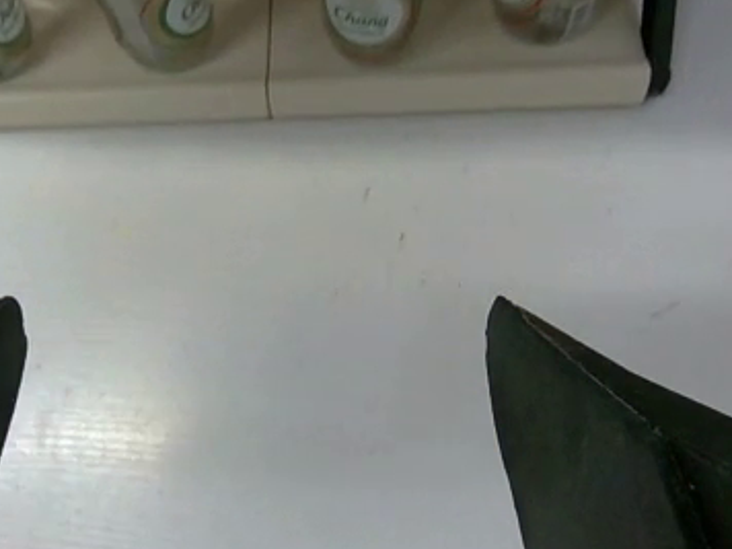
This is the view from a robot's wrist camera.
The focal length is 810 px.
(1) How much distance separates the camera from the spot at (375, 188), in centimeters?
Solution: About 50 centimeters.
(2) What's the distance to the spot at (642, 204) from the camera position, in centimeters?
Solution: About 49 centimeters.
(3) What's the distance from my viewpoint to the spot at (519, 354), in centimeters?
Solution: About 13 centimeters.
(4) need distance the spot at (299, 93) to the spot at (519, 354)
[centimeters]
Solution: About 39 centimeters.
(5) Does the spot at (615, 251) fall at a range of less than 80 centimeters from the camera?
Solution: Yes.
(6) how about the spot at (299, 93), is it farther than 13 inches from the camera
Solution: Yes.
